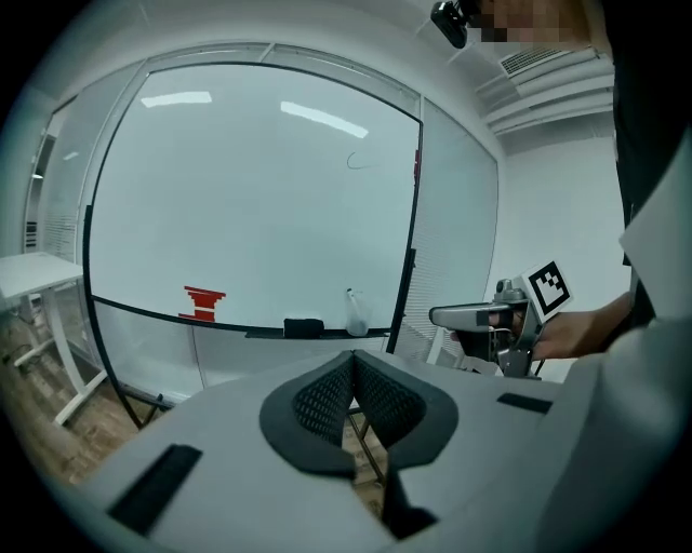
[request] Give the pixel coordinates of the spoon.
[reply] Not found
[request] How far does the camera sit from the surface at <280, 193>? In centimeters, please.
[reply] 41.1 cm
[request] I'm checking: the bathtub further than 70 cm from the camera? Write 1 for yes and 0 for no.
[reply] No bathtub visible
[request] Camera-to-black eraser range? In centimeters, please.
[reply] 46.4 cm
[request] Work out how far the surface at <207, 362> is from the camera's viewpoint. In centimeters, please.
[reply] 47.1 cm
